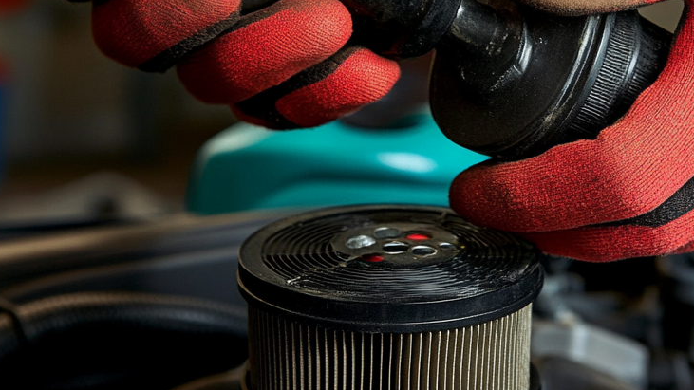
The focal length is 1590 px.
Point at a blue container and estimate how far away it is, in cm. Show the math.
Location: (325, 166)
Opposite edges: (193, 175), (482, 157)
Size in pixels = sqrt((482 - 193)^2 + (175 - 157)^2) = 290 px
Physical size ≈ 13.8 cm
Distance from the camera = focal length * physical size / size in pixels = 1590 * 13.8 / 290 = 75.7 cm
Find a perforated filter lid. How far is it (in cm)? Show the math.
Location: (387, 268)
Opposite edges: (239, 262), (539, 273)
Size in pixels = sqrt((539 - 239)^2 + (273 - 262)^2) = 300 px
Physical size ≈ 8.5 cm
Distance from the camera = focal length * physical size / size in pixels = 1590 * 8.5 / 300 = 45.0 cm
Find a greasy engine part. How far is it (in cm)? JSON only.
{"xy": [384, 363], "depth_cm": 43.0}
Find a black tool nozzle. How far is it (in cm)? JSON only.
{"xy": [489, 42], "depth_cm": 47.5}
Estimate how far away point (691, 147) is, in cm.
46.8
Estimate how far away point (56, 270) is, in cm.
59.7
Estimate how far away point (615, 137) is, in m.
0.463
